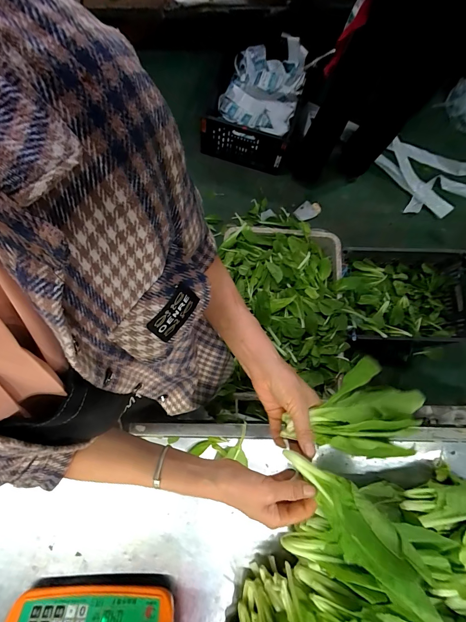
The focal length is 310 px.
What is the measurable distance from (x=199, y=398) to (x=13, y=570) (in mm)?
401

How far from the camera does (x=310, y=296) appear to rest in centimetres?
110.6

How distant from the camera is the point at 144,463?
1.174ft

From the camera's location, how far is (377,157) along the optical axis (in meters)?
1.578

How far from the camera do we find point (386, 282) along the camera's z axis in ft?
4.151

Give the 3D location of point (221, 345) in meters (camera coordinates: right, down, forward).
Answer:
(-0.024, 0.055, 0.478)

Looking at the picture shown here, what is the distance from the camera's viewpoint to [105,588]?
1.402ft

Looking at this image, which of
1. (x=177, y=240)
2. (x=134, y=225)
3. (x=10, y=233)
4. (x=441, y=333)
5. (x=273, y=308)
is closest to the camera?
(x=10, y=233)

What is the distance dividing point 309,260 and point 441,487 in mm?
810

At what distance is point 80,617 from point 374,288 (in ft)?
4.097

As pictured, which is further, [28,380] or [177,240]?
[177,240]

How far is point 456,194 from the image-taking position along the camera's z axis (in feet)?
5.441

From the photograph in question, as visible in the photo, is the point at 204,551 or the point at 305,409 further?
the point at 204,551

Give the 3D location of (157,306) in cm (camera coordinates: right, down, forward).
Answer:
(-6.3, -0.4, 23.8)

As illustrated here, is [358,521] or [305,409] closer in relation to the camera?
[358,521]

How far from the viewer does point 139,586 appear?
436mm

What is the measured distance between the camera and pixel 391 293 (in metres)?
1.255

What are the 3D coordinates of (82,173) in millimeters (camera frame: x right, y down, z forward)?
(-84, -75, 159)

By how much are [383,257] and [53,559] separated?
135.3 cm

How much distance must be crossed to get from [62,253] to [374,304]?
4.066ft

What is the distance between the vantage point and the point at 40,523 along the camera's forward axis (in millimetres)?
454

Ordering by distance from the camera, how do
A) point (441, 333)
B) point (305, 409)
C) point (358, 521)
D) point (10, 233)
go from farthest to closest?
point (441, 333) > point (305, 409) > point (358, 521) > point (10, 233)

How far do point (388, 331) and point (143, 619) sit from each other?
109.4 cm
